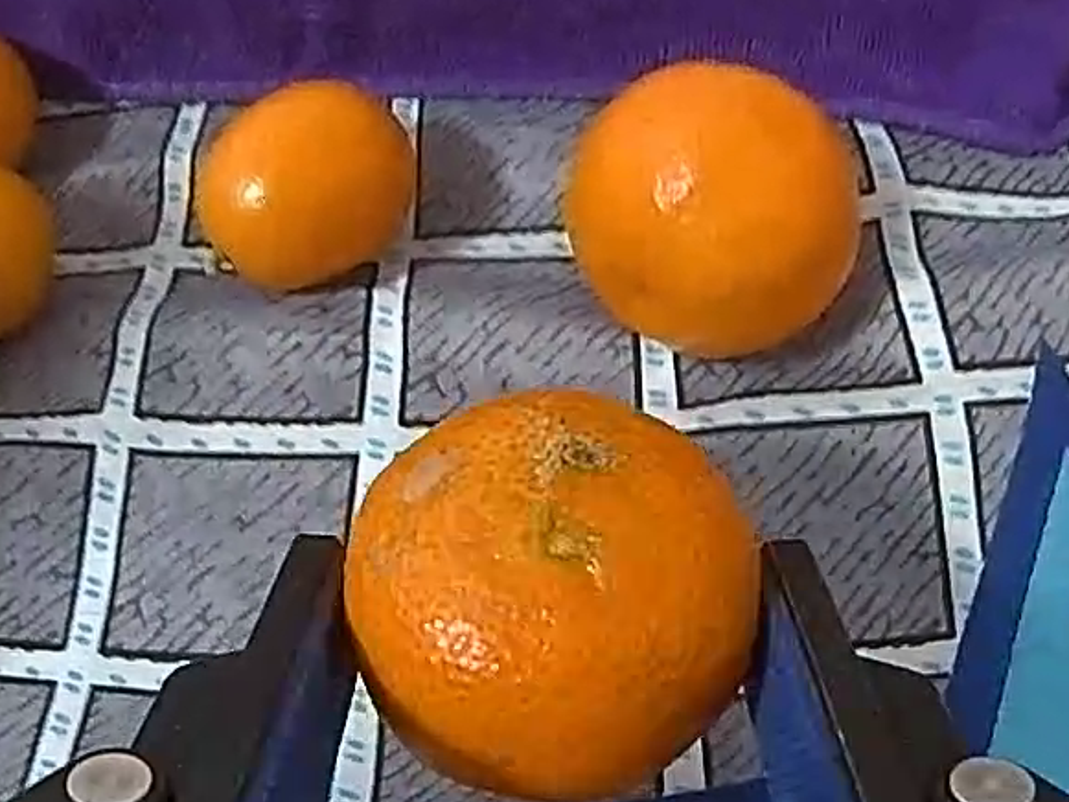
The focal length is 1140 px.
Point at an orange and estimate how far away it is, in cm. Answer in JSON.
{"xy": [552, 571], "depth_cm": 9.4}
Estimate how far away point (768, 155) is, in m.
0.150
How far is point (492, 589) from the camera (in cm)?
9.3
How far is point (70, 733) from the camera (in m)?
0.138
